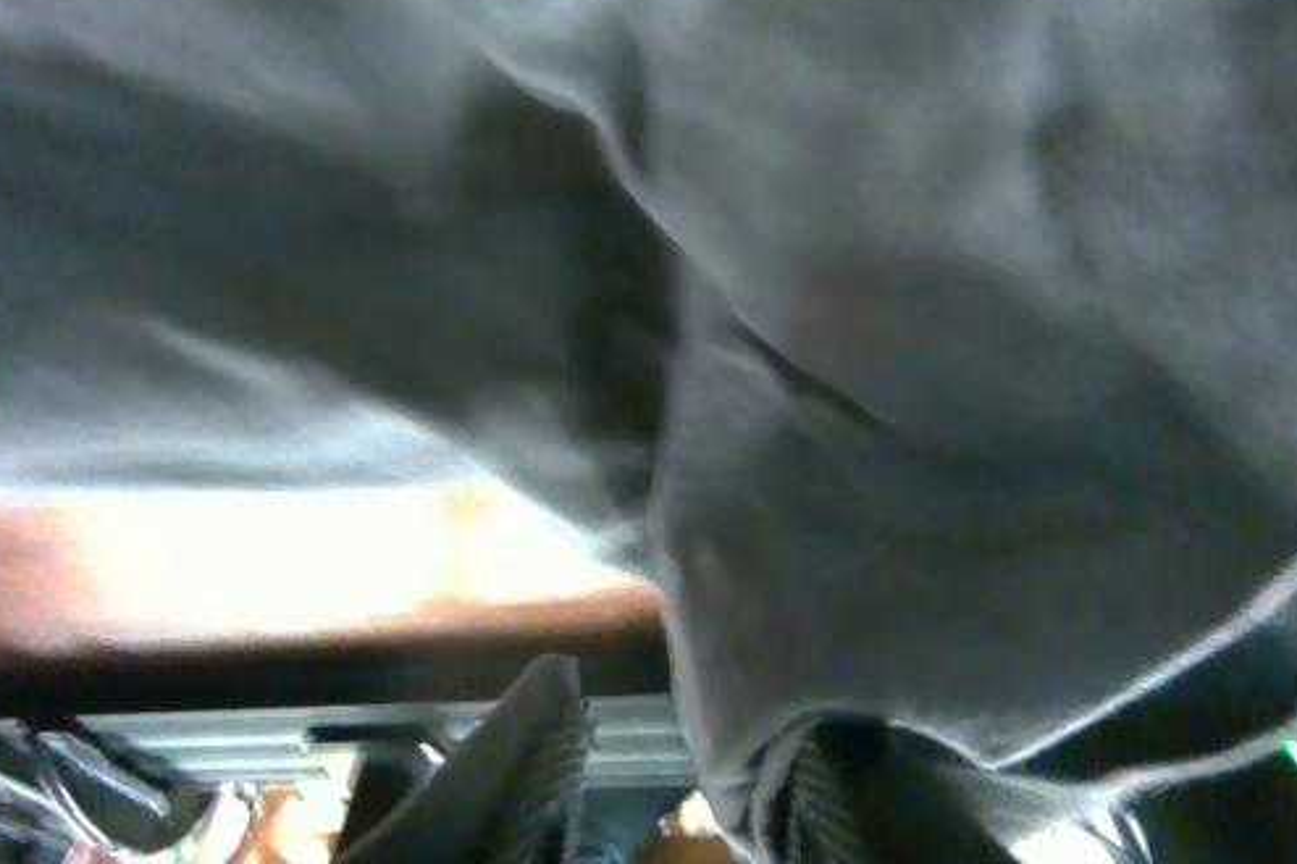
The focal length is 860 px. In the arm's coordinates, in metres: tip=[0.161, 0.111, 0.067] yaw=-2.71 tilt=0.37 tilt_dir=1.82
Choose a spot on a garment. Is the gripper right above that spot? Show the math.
Garment: pixel (1030, 313)
Going straight down, the gripper lands at: (710, 271)
Offset right in the picture ≈ 0.052 m
Offset up in the picture ≈ 0.001 m
Picture right, in the arm's axes = (cos(yaw), sin(yaw)) = (cos(-2.71), sin(-2.71)) = (-0.908, -0.418)
Picture up, in the arm's axes = (-sin(yaw), cos(yaw)) = (0.418, -0.908)
Move = offset right * picture right + offset up * picture up = 0.052 * (-0.908, -0.418) + 0.001 * (0.418, -0.908) = (-0.047, -0.023) m
Target = tip + move = (0.161, 0.111) + (-0.047, -0.023) = (0.114, 0.088) m
Distance to move = sqrt((-0.047)^2 + (-0.023)^2) = 0.052 m
Lined up (within 0.02 m)? 0.052 >= 0.02, so no
